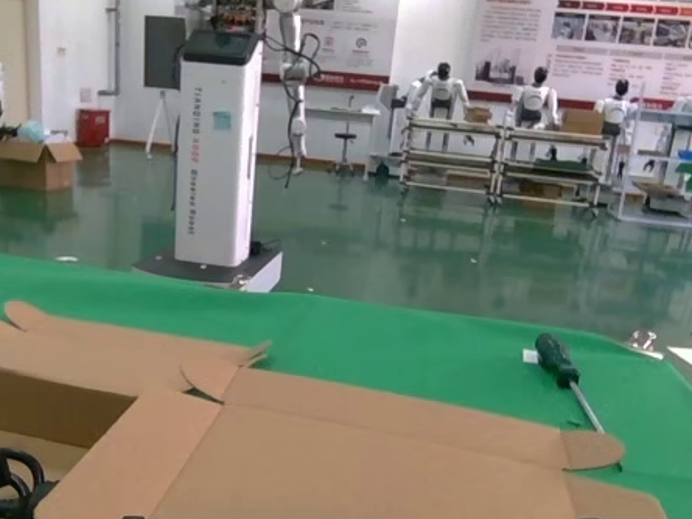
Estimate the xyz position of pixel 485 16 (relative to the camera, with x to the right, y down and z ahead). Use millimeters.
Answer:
(1395, -2437, 6251)

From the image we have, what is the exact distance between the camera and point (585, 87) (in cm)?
624.7

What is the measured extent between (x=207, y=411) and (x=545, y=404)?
339 millimetres

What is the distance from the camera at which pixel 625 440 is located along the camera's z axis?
0.554 m

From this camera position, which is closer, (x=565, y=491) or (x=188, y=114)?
(x=565, y=491)

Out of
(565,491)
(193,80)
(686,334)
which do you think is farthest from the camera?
(686,334)

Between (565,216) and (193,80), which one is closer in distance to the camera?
(193,80)

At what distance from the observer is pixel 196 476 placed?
14.90 inches

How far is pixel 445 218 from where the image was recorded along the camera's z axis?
5.255m

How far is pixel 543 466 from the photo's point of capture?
0.454 meters

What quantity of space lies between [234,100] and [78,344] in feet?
6.448

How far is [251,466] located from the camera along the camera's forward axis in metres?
0.399

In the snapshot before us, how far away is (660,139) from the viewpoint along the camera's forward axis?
5913mm

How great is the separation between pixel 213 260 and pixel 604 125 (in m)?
4.513

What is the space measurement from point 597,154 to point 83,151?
5289mm

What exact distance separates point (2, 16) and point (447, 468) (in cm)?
664.8

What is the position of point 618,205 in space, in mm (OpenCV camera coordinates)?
(2561, -502, 5888)

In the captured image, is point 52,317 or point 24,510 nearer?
point 24,510

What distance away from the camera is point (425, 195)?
605.2cm

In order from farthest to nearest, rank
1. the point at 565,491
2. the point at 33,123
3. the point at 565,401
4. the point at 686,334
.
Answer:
the point at 33,123 → the point at 686,334 → the point at 565,401 → the point at 565,491

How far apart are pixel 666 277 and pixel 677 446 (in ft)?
13.328

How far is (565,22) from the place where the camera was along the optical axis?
6.141 meters

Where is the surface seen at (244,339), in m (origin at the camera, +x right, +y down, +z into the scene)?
(-0.115, 0.091, 0.687)
